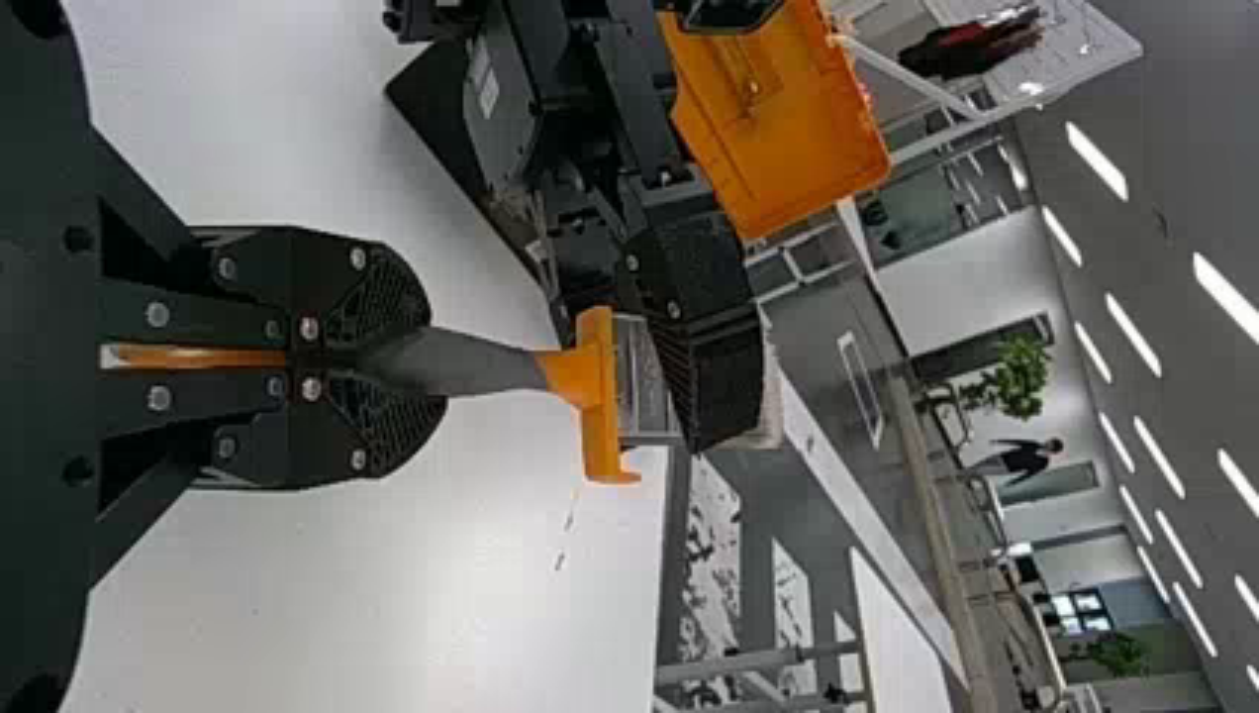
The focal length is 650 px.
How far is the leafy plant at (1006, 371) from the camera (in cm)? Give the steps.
Real size: about 75.3 cm
Edge pixels: (999, 408), (1013, 338)
Size in pixels = sqrt((1013 - 999)^2 + (408 - 338)^2) = 71 px
Distance from the camera = focal length * real size / size in pixels = 650 * 75.3 / 71 = 689.4 cm
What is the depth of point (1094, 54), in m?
1.033
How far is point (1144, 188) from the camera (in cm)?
507.2
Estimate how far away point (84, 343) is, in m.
0.111
